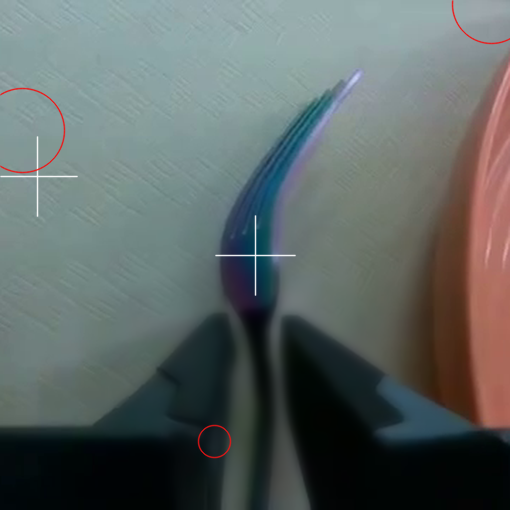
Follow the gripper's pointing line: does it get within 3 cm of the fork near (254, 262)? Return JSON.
{"result": true}
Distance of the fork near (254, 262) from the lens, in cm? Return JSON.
{"result_cm": 10.7}
